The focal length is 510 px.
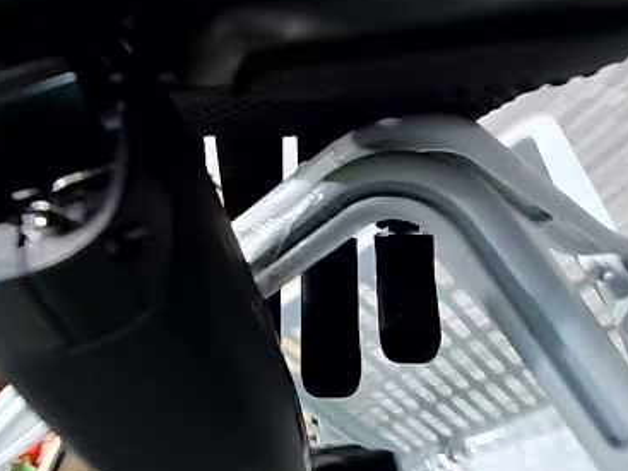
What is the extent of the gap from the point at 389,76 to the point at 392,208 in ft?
0.085

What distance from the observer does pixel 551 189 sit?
95 mm

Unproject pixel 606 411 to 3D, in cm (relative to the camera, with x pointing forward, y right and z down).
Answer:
(8.8, 5.0, 3.0)

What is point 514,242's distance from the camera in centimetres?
8.5

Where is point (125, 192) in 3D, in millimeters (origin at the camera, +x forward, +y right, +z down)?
(50, -18, -4)

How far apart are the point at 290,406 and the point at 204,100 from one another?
0.133 ft

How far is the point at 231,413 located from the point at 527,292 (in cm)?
5.2

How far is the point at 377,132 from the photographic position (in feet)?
0.261

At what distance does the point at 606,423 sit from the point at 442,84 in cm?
6.5

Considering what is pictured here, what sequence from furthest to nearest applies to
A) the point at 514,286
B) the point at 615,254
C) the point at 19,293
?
the point at 615,254 > the point at 514,286 > the point at 19,293

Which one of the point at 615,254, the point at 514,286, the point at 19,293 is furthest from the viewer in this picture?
the point at 615,254

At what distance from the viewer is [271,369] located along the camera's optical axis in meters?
0.063

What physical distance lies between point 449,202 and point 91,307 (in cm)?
5.7

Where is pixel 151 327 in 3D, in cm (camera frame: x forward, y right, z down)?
(5.2, -1.7, 0.9)

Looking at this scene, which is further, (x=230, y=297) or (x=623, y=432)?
(x=623, y=432)

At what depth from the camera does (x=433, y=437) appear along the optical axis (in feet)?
1.445

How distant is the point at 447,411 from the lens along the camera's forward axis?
1.431 ft

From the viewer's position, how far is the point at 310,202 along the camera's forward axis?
8.8 cm

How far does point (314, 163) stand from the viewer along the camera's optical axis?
0.085 m

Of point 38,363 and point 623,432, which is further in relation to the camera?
point 623,432

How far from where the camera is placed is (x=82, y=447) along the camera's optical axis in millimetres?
57
